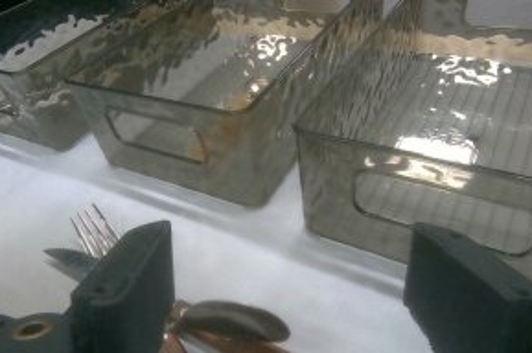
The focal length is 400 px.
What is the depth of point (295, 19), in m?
0.436
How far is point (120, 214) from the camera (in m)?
0.288
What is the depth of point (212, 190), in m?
0.281
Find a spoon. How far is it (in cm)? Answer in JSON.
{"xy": [232, 322], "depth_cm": 19.2}
